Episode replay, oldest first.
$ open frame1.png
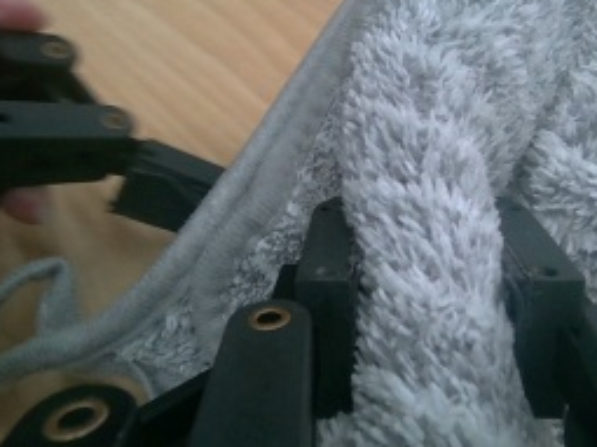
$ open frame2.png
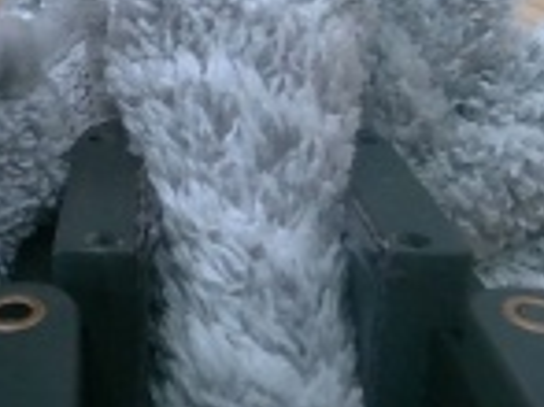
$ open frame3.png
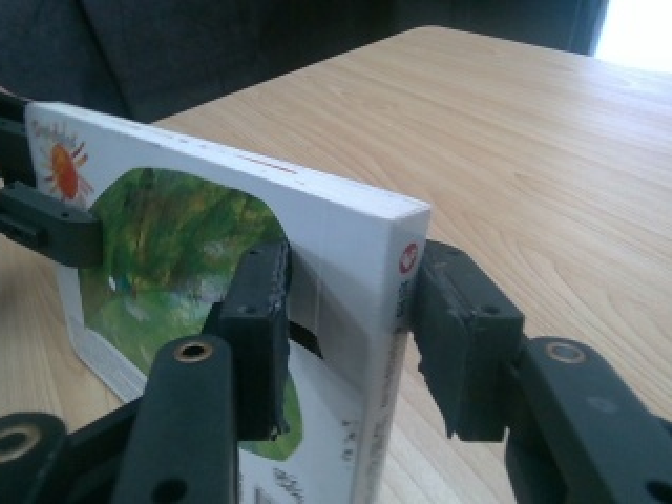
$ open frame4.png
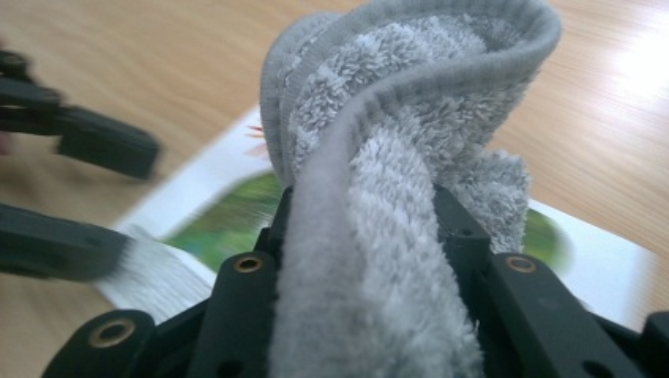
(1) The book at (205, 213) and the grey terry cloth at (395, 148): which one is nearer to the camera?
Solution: The grey terry cloth.
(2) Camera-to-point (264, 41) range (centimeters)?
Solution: Around 24.4 cm.
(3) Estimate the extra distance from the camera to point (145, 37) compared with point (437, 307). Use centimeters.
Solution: Around 18.9 cm.
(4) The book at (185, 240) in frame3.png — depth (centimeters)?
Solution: Around 13.1 cm.
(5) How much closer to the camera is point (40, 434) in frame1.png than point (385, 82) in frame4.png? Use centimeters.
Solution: 3.2 cm.
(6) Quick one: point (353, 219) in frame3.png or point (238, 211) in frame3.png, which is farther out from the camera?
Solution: Point (238, 211) in frame3.png.
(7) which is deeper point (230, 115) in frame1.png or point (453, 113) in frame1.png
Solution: Point (230, 115) in frame1.png.
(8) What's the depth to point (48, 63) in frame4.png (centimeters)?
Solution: Around 23.8 cm.
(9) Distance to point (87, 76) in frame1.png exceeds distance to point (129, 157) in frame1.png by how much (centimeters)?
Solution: Around 8.0 cm.
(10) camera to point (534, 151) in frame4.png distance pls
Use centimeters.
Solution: Around 17.5 cm.
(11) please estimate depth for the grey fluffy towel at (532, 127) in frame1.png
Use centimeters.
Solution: Around 9.6 cm.
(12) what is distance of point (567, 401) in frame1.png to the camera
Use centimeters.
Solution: Around 6.9 cm.
